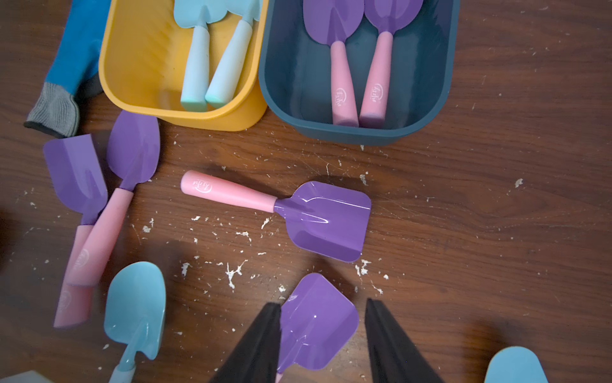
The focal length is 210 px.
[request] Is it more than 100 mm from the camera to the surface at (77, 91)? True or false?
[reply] True
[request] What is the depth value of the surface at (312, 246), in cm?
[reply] 23.0 cm
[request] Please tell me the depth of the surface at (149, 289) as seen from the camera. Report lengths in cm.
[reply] 23.2 cm
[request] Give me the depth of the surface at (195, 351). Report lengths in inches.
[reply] 9.5 in
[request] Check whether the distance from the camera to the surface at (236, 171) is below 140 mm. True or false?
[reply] False
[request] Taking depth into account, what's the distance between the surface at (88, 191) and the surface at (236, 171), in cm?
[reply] 18.9 cm
